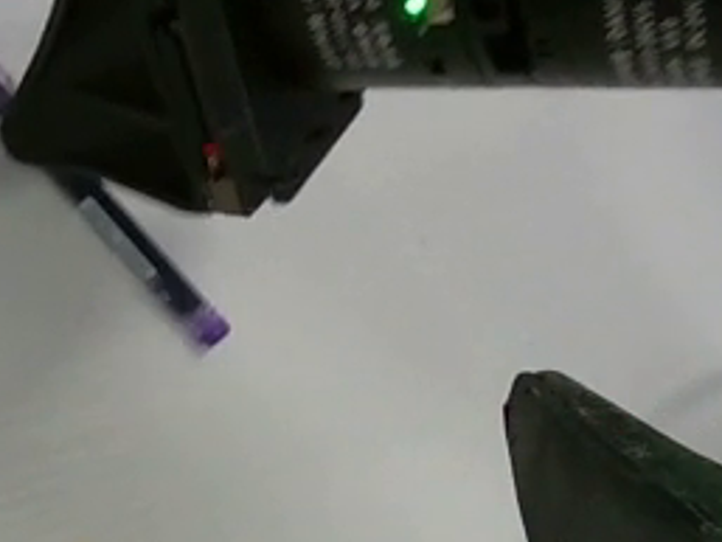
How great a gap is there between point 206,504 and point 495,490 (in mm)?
126

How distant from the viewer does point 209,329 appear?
0.322 metres

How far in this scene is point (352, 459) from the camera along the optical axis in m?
0.353

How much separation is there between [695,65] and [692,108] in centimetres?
42.0

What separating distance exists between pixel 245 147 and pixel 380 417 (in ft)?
0.525

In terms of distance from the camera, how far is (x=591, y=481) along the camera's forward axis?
0.391 ft

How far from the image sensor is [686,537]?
0.093m

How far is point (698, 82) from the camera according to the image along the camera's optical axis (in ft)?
0.657

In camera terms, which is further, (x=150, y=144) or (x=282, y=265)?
(x=282, y=265)

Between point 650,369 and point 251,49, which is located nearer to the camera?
point 251,49

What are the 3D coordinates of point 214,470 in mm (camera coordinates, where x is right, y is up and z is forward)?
(-42, -57, 315)

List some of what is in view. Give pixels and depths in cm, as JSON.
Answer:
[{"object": "dark purple pen", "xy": [150, 271], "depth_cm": 31.5}]

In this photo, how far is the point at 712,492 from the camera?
100 millimetres

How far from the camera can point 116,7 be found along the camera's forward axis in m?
0.243

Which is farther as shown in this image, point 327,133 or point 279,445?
point 279,445

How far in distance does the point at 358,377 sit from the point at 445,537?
6.1cm

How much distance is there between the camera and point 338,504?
344 mm

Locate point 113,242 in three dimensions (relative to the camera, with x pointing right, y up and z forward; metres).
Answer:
(-0.071, 0.008, 0.312)
